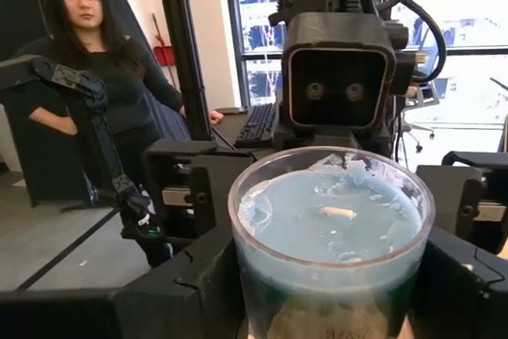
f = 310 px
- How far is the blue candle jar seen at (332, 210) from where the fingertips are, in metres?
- 0.029 metres
